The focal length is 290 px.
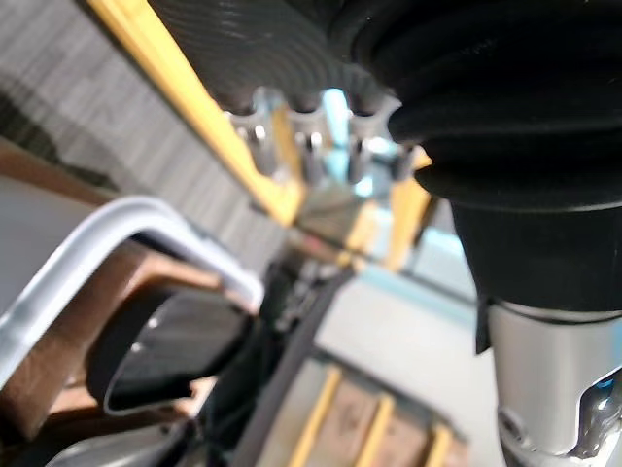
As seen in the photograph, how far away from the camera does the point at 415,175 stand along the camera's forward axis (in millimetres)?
81

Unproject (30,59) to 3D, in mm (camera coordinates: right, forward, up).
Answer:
(-512, 507, 324)

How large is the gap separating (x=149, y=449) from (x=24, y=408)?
0.589 ft

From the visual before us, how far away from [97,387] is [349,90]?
33.5 cm

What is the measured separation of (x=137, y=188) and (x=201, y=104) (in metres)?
0.34

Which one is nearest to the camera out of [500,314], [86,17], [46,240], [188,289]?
[500,314]

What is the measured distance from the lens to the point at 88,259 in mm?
244

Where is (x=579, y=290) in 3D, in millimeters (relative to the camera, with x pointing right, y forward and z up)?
(59, 68, -11)

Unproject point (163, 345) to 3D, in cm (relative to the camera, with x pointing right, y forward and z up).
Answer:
(-17.9, 33.6, -11.6)

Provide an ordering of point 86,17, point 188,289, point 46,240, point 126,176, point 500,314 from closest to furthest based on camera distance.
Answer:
1. point 500,314
2. point 46,240
3. point 188,289
4. point 86,17
5. point 126,176

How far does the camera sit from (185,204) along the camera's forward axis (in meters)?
1.02

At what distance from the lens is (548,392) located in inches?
3.35

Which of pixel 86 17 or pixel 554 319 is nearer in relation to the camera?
pixel 554 319

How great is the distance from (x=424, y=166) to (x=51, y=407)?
37.0 cm

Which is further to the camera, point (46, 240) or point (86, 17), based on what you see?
point (86, 17)

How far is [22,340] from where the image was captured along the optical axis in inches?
8.70

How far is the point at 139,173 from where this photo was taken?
806mm

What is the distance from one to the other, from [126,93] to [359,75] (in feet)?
2.68

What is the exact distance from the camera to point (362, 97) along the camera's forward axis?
9.9cm

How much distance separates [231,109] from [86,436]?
0.34 meters

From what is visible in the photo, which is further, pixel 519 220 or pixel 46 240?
pixel 46 240

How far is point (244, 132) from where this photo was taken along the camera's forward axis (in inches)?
4.99

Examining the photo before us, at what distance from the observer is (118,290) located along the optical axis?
0.29 m
